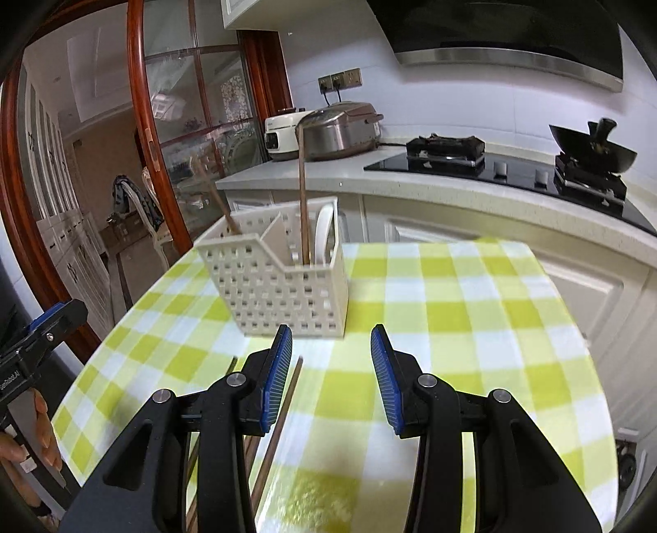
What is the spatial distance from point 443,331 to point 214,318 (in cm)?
32.8

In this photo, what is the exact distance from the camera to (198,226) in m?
1.182

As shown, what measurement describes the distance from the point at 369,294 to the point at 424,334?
10.6cm

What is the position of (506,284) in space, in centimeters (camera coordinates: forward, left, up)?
(31.6, -26.5, -2.0)

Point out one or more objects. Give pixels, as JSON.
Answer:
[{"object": "loose chopsticks", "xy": [288, 394]}]

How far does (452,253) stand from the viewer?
40.8 centimetres

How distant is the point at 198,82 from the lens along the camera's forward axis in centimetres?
90.4

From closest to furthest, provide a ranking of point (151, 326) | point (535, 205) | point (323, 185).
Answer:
point (535, 205) → point (151, 326) → point (323, 185)

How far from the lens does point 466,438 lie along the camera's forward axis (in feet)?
0.541

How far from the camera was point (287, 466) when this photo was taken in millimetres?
174

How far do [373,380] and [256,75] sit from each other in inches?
61.87

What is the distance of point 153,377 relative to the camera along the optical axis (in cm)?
27.1

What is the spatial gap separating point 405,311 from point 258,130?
1.417 meters

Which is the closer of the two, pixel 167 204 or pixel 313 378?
pixel 313 378

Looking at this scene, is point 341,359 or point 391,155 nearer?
point 341,359

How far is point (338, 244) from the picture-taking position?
270 millimetres

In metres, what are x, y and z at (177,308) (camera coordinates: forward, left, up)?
(0.403, 0.282, -0.070)

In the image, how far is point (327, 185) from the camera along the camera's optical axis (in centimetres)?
63.3
